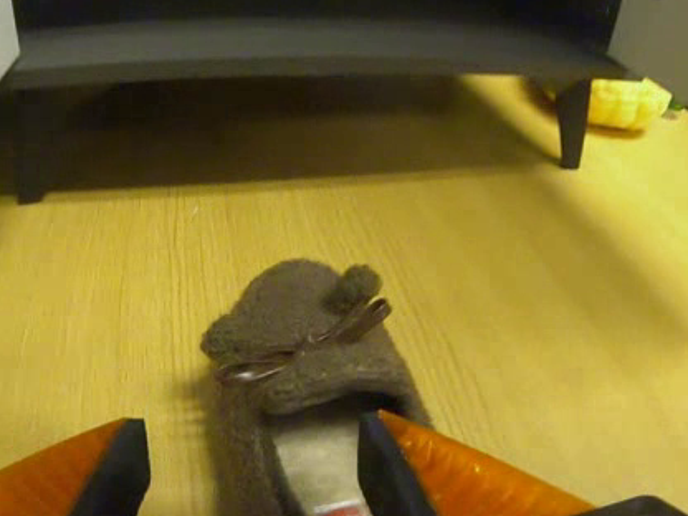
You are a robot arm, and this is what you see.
### Give the pixel coordinates of a wooden floor.
[616, 320]

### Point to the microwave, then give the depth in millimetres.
I don't see any microwave in this image.

